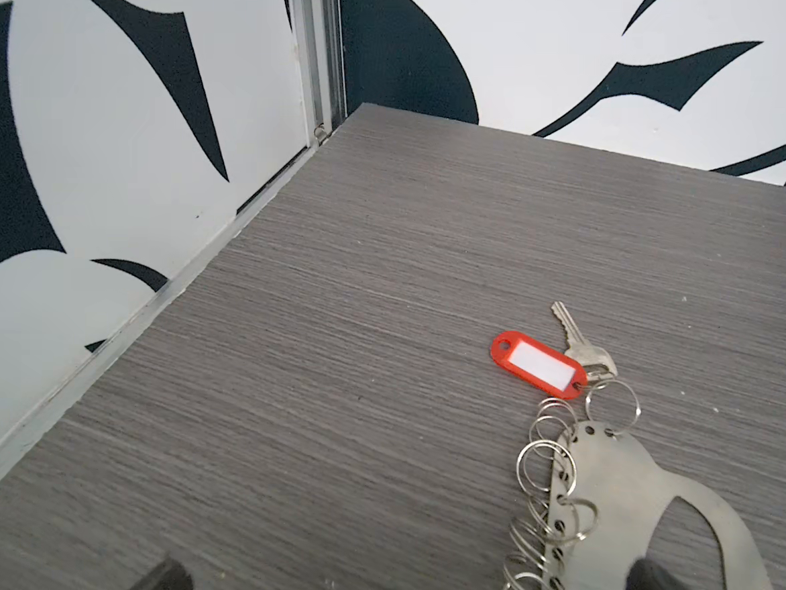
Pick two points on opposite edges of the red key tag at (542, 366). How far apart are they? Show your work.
True span ≈ 4.9 cm
Edge pixels: (494, 339), (581, 388)
Span in pixels = √((581 - 494)² + (388 - 339)²) = 100 px
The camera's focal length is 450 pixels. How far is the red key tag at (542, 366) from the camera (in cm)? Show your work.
Distance = focal length · true span / span in pixels = 450 · 4.9 / 100 = 22.1 cm
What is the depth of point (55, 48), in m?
0.232
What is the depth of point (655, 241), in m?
0.308
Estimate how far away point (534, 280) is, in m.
0.278
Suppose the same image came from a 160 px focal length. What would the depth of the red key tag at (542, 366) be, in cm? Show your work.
Distance = focal length · true span / span in pixels = 160 · 4.9 / 100 = 7.8 cm
